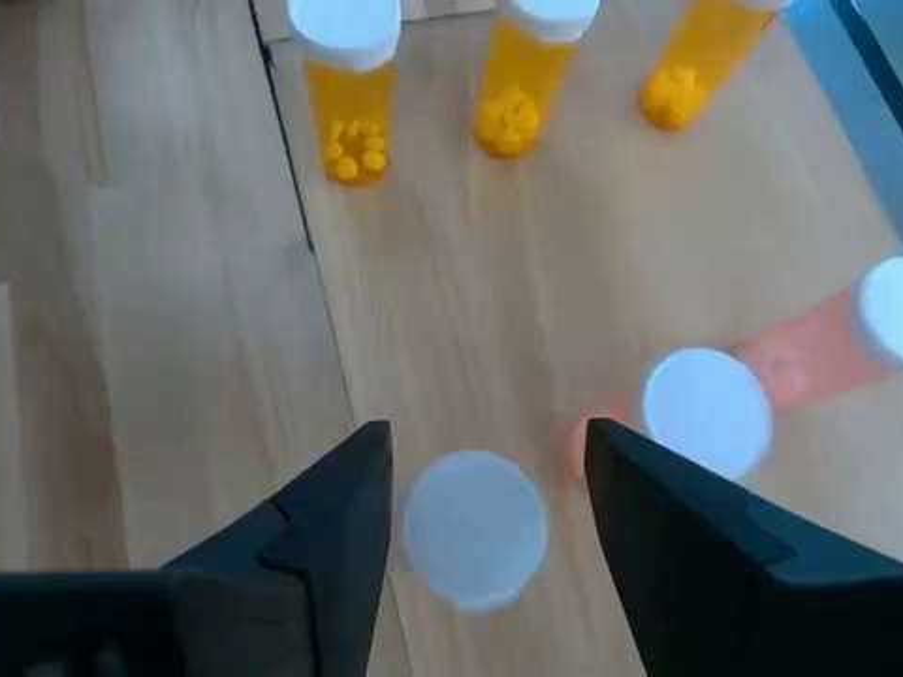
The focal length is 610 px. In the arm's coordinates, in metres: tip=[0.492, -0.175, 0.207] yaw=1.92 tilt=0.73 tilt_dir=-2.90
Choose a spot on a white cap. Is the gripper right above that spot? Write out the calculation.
White cap: at (471, 527)
Going straight down, the gripper lands at: (498, 445)
Gap right in the image ≈ -0.005 m
Gap up in the image ≈ -0.014 m
Image right, in the arm's axes = (cos(yaw), sin(yaw)) = (cos(1.92), sin(1.92)) = (-0.342, 0.940)
Image up, in the arm's axes = (-sin(yaw), cos(yaw)) = (-0.940, -0.342)
Move = gap right × image right + gap up × image up = -0.005 × (-0.342, 0.940) + (-0.014) × (-0.940, -0.342) = (0.015, 0.000) m
New position = tip + move = (0.492, -0.175) + (0.015, 0.000) = (0.507, -0.175) m
Length of the move = √(0.015² + 0.000²) = 0.015 m
Lined up (within 0.02 m)? 0.015 < 0.02, so yes
